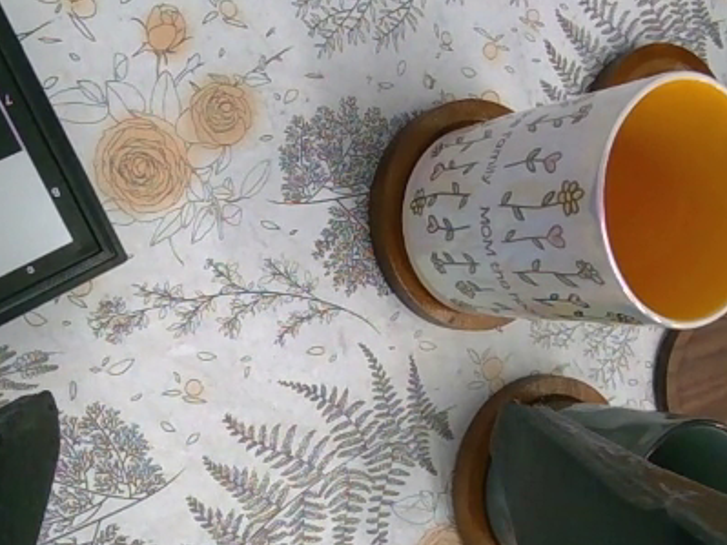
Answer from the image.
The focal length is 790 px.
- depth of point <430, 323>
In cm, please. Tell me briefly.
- It's roughly 38.1 centimetres from the lens.
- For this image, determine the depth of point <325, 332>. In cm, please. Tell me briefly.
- It's 35.1 centimetres away.
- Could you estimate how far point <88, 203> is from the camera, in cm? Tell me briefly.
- 27.9 centimetres.
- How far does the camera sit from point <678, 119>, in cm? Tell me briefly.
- Around 29.9 centimetres.
